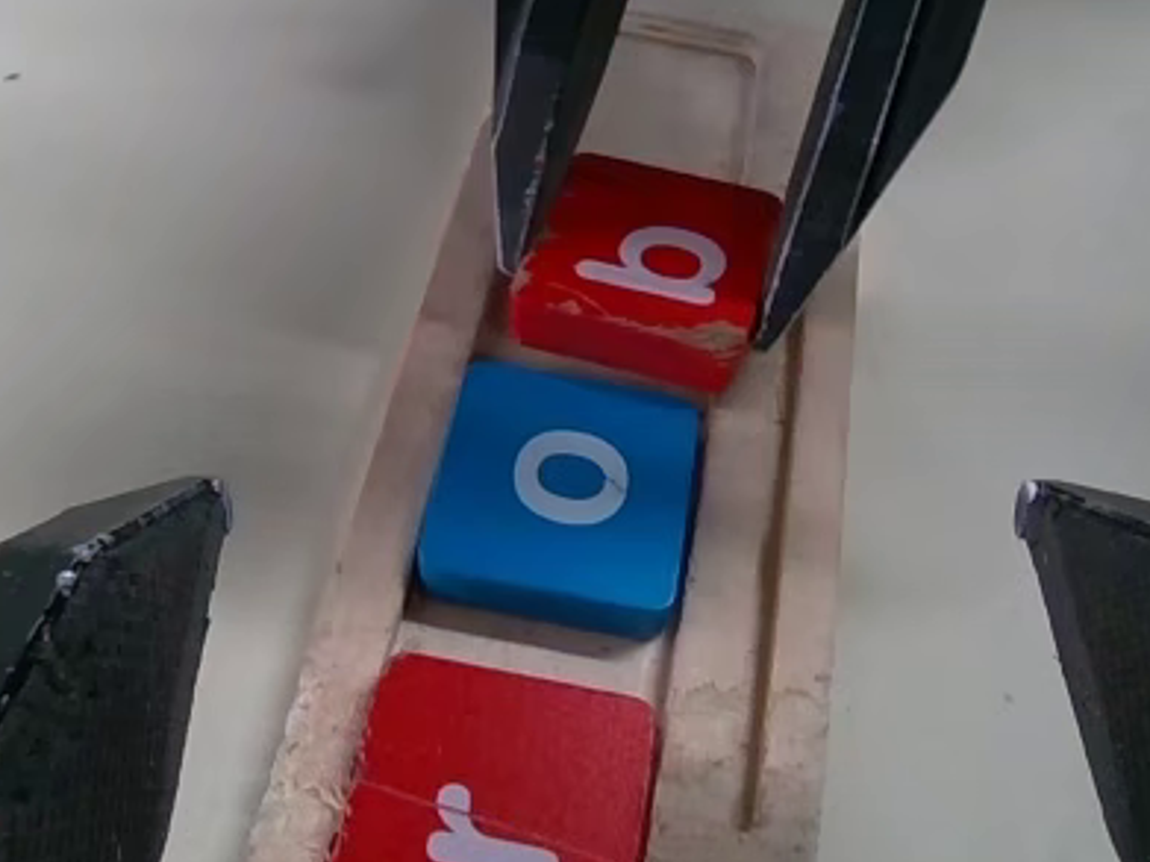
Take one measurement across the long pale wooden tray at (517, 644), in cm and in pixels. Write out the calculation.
Physical size ≈ 6.1 cm
Opposite edges: (326, 585), (824, 739)
Size in the image = √((824 − 326)² + (739 − 585)²) = 521 px
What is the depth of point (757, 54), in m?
0.198
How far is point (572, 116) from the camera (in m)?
0.157
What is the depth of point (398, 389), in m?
0.157
